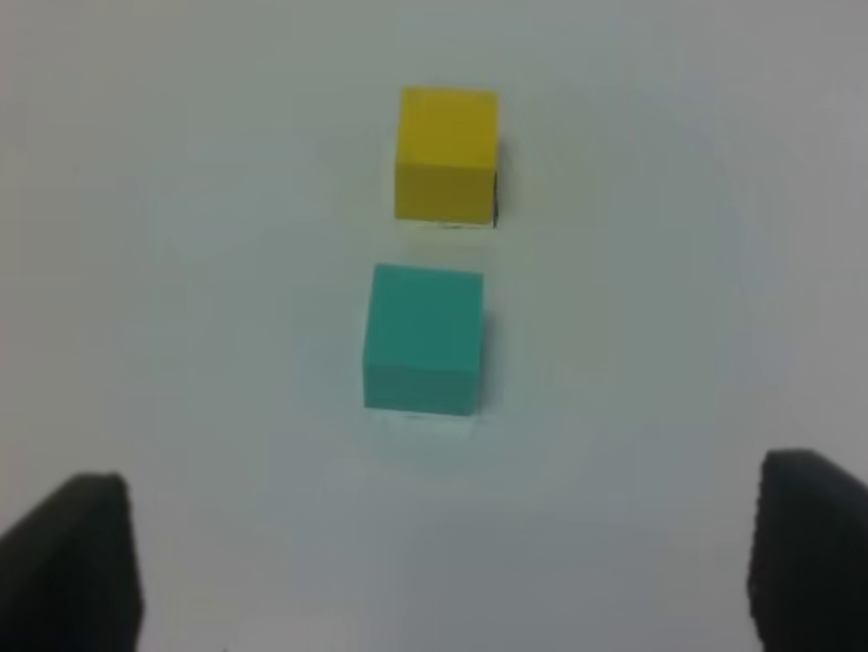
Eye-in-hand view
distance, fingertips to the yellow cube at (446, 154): 28.8 cm.
